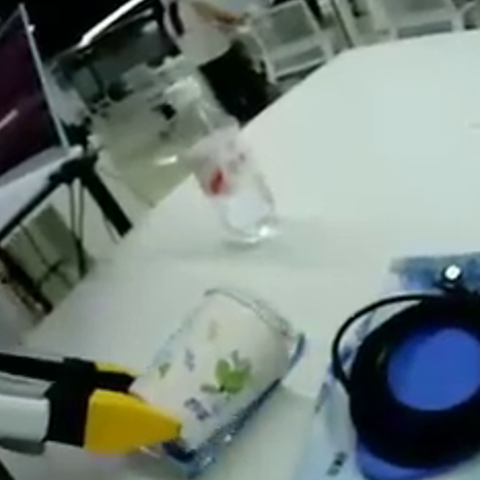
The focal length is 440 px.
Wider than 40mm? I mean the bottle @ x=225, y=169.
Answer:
Yes.
